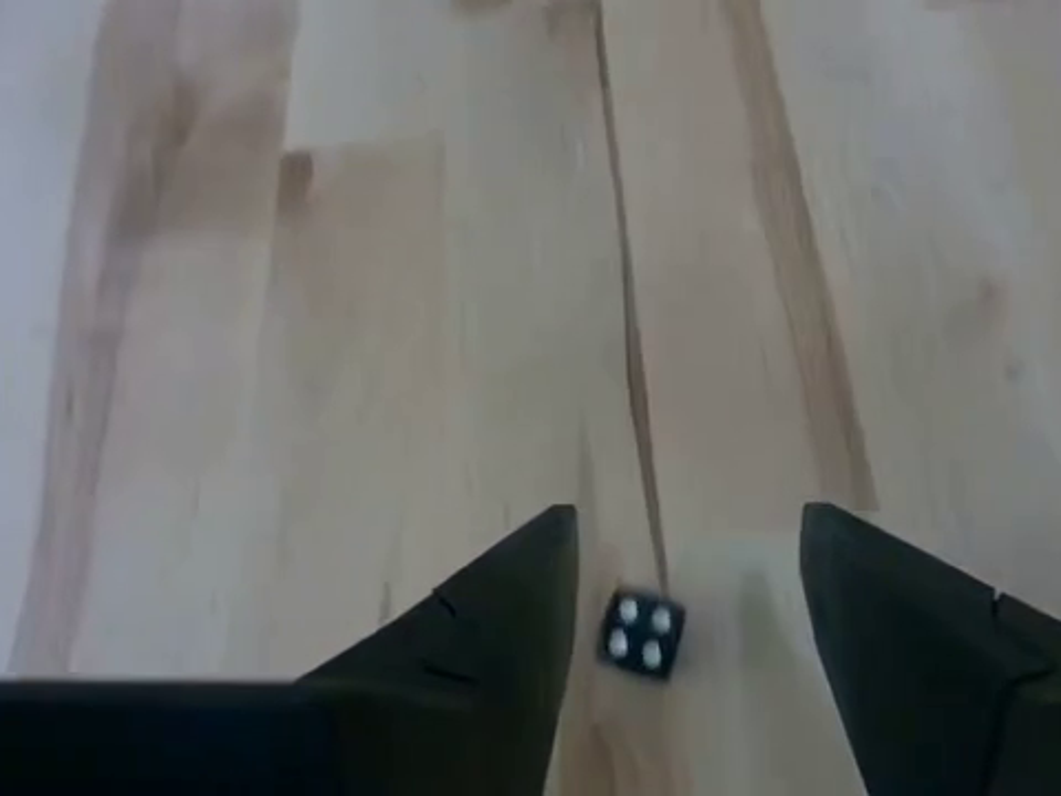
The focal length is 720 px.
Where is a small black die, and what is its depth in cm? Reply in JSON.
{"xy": [646, 620], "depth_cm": 13.5}
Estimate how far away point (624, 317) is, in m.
0.162
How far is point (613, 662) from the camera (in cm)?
13.4
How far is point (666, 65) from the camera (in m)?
0.190
